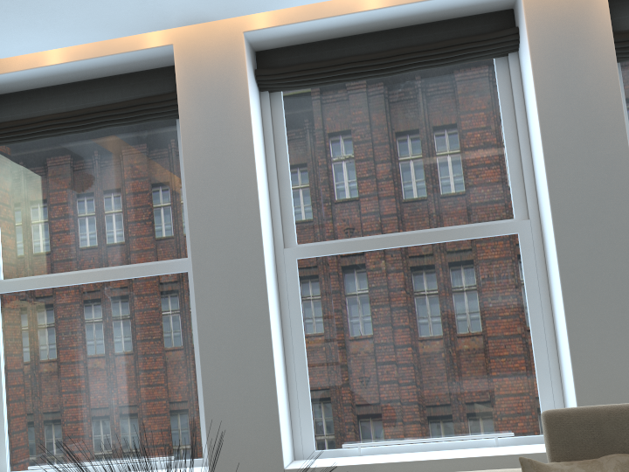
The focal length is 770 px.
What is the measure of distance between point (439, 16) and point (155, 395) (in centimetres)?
264

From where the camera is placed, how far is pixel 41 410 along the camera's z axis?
14.6ft

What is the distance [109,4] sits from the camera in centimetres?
372

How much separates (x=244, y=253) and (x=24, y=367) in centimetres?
159

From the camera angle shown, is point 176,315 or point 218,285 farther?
point 176,315

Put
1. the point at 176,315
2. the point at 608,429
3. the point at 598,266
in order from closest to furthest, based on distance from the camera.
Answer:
the point at 608,429
the point at 598,266
the point at 176,315

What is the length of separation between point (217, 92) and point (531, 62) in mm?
1627

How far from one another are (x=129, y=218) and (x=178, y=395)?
1091 millimetres

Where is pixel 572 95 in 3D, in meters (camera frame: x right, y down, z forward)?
(1.27, -0.69, 3.95)

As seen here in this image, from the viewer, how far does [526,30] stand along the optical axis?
4.03m

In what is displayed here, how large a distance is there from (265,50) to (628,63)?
1.98m

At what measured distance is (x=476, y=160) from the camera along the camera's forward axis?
4344mm

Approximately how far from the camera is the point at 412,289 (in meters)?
4.26

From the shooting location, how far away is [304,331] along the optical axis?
14.1 feet

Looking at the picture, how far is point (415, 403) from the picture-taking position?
4.18 metres

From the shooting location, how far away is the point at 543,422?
3092 mm

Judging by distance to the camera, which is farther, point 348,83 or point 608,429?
point 348,83

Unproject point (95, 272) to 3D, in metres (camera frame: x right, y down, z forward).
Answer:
(-1.30, 0.21, 4.51)

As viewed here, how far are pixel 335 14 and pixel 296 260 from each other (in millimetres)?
1337

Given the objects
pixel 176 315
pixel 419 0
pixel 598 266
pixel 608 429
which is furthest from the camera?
pixel 176 315

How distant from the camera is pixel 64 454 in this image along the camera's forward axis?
14.4 feet

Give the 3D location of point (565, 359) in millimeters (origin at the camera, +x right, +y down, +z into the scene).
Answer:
(1245, 616, 3913)

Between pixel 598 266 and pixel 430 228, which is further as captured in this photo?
pixel 430 228
